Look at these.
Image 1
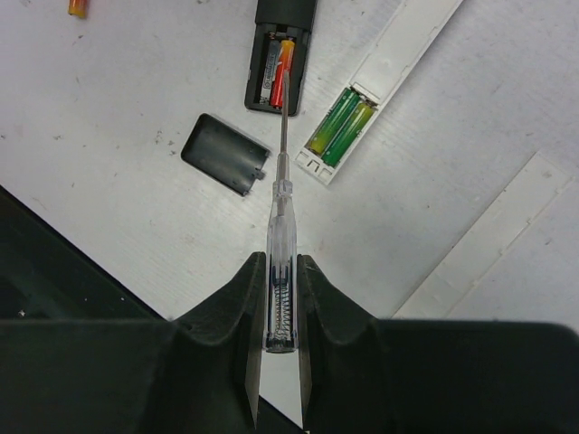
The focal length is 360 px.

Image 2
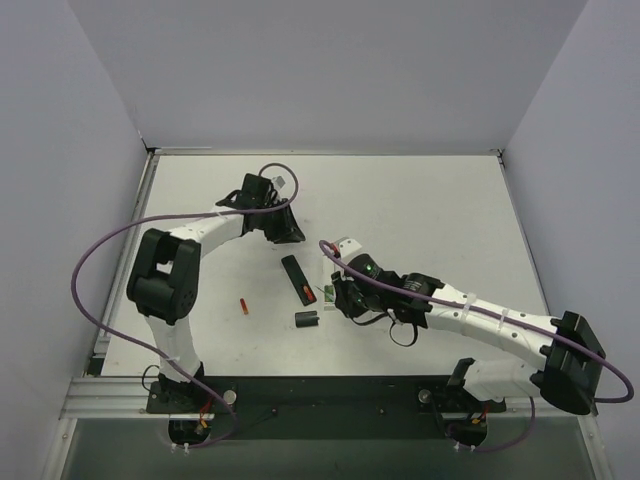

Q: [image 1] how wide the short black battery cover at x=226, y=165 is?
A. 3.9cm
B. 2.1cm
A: A
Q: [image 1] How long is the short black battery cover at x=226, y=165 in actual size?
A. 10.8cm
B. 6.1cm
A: B
